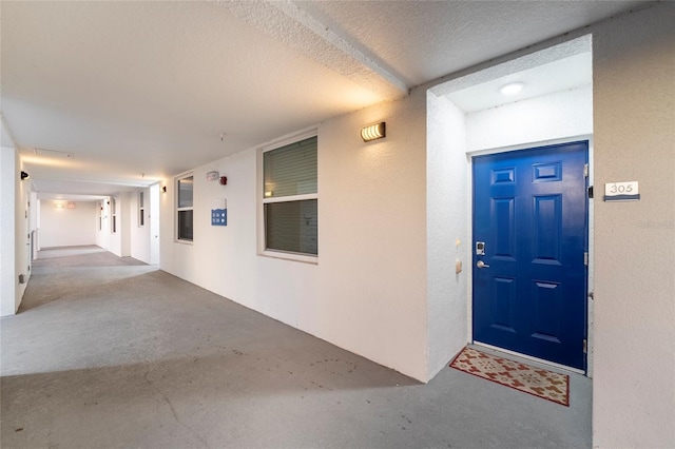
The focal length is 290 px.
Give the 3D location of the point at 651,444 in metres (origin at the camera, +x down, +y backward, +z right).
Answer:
(1.10, -1.45, 1.57)

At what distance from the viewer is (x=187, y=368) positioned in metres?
2.56

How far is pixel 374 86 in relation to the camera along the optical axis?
7.34 ft

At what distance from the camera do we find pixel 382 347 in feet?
8.55

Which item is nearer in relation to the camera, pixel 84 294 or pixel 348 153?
pixel 348 153

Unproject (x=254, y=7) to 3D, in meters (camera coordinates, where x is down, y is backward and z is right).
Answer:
(-1.05, -1.40, -0.40)

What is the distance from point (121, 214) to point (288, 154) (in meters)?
9.93

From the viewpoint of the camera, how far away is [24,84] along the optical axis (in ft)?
7.26

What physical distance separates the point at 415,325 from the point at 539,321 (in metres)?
1.22

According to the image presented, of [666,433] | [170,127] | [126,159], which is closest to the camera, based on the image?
[666,433]

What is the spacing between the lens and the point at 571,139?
2441 mm

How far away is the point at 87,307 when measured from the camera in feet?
14.4

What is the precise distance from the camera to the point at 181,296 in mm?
4992

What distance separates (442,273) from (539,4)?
1.87 metres

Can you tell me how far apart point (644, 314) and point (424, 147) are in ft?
5.31

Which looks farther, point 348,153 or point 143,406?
point 348,153

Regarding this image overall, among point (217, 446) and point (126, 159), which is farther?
point (126, 159)

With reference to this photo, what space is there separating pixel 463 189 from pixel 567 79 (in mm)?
1153

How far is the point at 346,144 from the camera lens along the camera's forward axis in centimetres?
288

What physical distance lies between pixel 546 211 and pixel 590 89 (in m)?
1.02

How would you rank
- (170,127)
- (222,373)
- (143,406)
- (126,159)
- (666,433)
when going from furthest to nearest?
(126,159) → (170,127) → (222,373) → (143,406) → (666,433)

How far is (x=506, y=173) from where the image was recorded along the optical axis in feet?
9.18

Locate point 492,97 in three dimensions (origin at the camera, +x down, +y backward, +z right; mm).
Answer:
(-1144, -2611, 1390)
